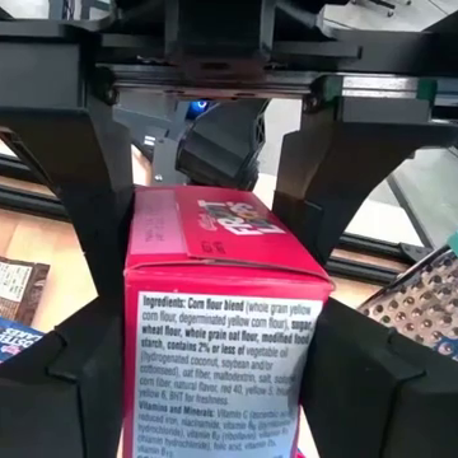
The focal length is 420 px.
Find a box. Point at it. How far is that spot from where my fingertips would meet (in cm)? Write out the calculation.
Where the fingertips would meet: at (214, 298), depth: about 10.9 cm
Box: at (228, 285), depth: about 8.1 cm
Forward = object depth - fingertip depth = 8.1 - 10.9 = -2.8 cm
Right of the fingertips: about 0.0 cm
Down from the fingertips: about -0.7 cm
Straight-line distance = sqrt(forward^2 + right^2 + down^2) = sqrt((-2.8)^2 + 0.0^2 + (-0.7)^2) = 2.9 cm
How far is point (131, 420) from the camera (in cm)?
9.0
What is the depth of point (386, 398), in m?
0.061
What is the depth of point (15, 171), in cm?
50.4
